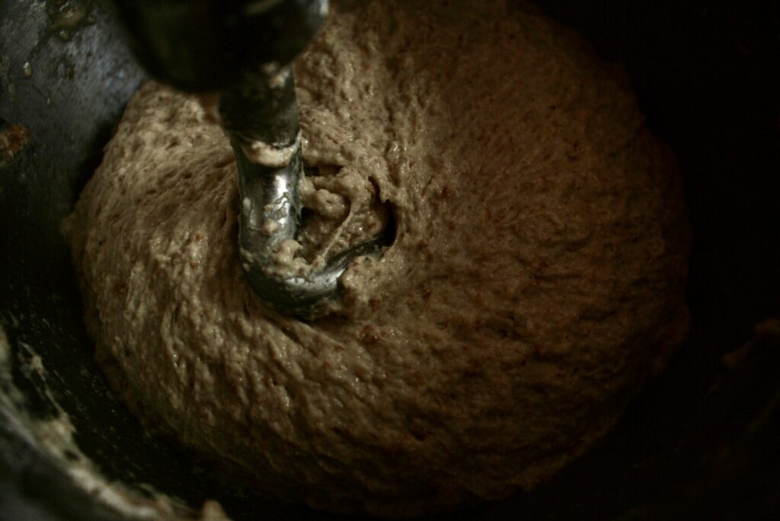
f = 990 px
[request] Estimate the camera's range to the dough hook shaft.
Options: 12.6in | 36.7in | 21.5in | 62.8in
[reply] 12.6in
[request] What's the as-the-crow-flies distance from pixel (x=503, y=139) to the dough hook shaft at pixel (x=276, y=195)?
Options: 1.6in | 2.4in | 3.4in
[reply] 3.4in
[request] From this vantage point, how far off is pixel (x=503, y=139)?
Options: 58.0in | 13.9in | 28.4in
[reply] 13.9in
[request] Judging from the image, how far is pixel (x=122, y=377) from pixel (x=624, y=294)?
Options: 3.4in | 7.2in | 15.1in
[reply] 7.2in
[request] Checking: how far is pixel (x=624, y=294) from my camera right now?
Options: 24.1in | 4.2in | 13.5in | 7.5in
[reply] 13.5in
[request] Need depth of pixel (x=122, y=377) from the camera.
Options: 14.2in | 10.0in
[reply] 14.2in
